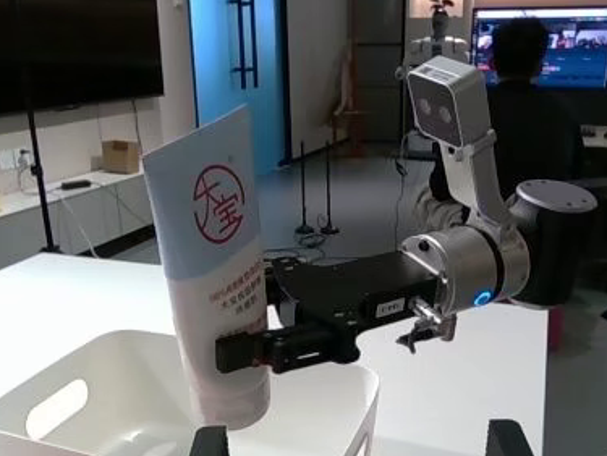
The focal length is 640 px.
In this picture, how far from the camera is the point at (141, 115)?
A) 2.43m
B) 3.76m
B)
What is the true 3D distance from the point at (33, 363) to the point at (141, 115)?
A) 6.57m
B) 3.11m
B)
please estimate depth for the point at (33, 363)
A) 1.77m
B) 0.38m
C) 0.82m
C)
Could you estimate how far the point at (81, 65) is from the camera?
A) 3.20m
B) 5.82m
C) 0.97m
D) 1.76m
A)
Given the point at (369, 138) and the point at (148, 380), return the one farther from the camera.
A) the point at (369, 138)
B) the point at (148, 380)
A)
